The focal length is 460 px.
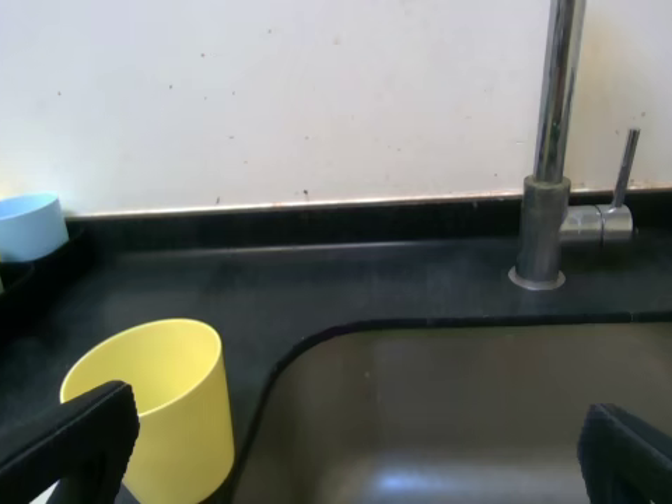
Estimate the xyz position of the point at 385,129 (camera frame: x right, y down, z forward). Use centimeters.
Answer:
(5.1, -12.4, 46.3)

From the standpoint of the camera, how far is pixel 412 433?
1.374 ft

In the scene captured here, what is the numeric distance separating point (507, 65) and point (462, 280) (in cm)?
20.9

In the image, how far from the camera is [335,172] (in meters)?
0.489

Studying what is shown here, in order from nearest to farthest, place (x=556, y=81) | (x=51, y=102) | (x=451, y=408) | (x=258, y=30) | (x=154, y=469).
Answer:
(x=154, y=469)
(x=556, y=81)
(x=451, y=408)
(x=258, y=30)
(x=51, y=102)

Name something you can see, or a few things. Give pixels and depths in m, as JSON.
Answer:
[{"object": "tap", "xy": [556, 154], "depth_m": 0.359}]

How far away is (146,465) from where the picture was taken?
0.223m

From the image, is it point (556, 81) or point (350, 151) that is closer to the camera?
point (556, 81)

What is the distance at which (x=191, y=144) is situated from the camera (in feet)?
1.612

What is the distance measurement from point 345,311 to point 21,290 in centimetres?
29.7

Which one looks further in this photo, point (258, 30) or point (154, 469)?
point (258, 30)

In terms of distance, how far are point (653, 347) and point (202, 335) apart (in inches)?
13.88

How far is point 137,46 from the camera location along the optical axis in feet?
1.490

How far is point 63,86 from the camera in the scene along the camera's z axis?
18.84 inches

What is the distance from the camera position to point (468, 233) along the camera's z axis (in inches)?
19.13

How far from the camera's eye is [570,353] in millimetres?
372

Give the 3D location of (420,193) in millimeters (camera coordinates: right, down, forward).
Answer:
(91, -62, 489)

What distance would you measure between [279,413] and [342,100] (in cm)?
29.8
